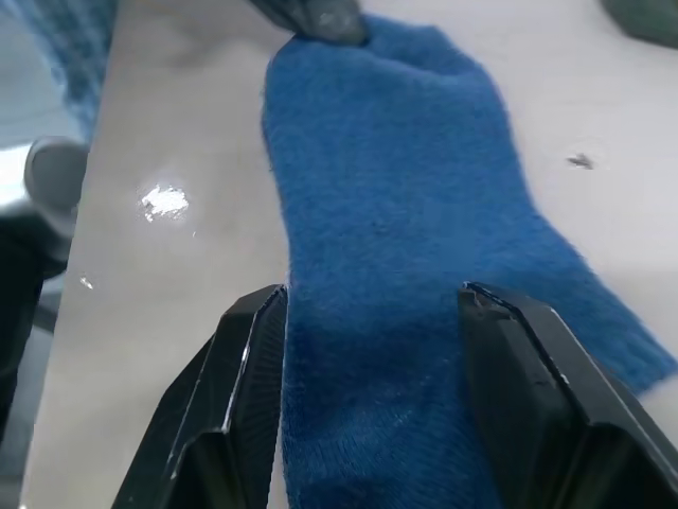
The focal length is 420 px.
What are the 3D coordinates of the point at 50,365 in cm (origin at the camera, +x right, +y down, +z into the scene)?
(-7.6, 2.9, 11.0)

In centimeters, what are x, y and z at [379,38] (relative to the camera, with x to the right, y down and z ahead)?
(1.6, -7.8, 14.9)

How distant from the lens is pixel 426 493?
80 millimetres

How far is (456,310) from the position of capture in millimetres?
103

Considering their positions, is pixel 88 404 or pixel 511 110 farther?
pixel 511 110

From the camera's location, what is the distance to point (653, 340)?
100mm

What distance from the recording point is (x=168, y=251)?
0.419 ft

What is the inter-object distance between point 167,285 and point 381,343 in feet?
0.21

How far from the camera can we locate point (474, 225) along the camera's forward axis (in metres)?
0.12

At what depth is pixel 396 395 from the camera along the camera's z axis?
0.09 m

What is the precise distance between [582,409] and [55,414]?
115mm

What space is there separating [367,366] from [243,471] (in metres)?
0.04

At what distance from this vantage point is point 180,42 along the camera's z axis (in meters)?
0.18

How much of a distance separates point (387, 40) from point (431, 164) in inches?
2.07

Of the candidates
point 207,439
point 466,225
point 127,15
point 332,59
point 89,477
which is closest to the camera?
point 207,439

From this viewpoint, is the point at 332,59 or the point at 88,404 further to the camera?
the point at 332,59

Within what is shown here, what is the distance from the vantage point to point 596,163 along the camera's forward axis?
14.3 cm

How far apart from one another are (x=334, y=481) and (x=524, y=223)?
0.09 metres

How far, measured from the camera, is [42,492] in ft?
0.31

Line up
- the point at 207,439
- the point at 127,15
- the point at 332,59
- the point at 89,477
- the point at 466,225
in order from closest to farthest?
the point at 207,439 < the point at 89,477 < the point at 466,225 < the point at 332,59 < the point at 127,15

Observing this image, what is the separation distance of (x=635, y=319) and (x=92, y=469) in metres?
0.14

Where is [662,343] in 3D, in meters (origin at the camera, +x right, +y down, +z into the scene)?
(0.086, 0.023, 0.108)

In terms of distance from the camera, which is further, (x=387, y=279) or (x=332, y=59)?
(x=332, y=59)
